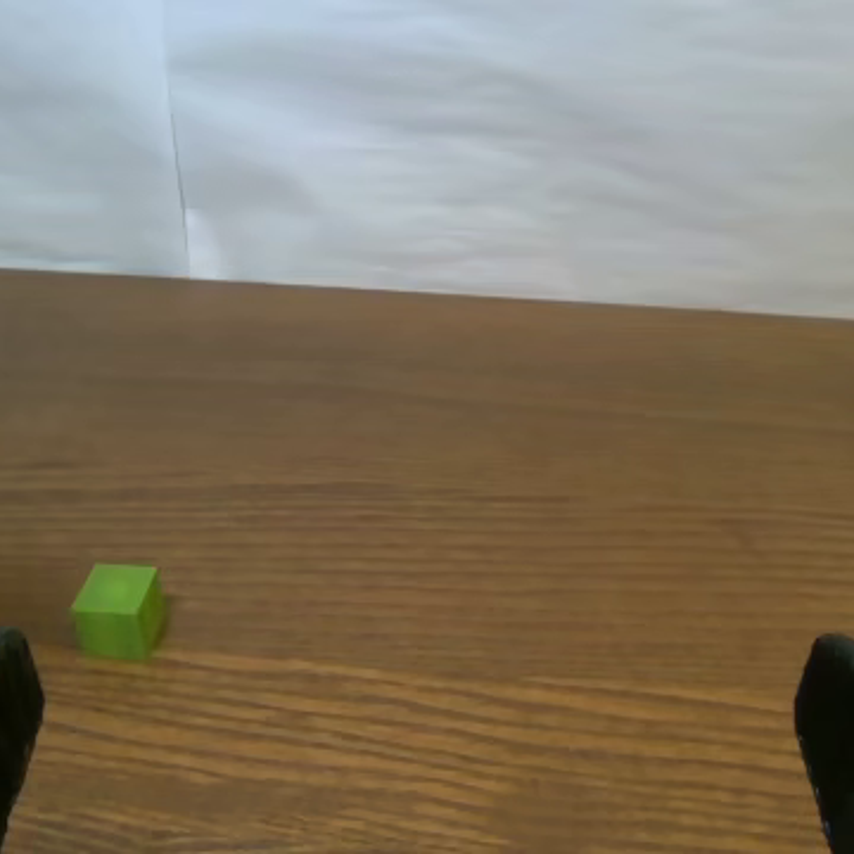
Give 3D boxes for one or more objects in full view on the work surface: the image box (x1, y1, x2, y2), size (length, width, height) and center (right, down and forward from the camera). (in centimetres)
green cube: [71, 565, 166, 659]; [2.9, 2.6, 2.7]; [-12.3, 7.7, 31.4] cm

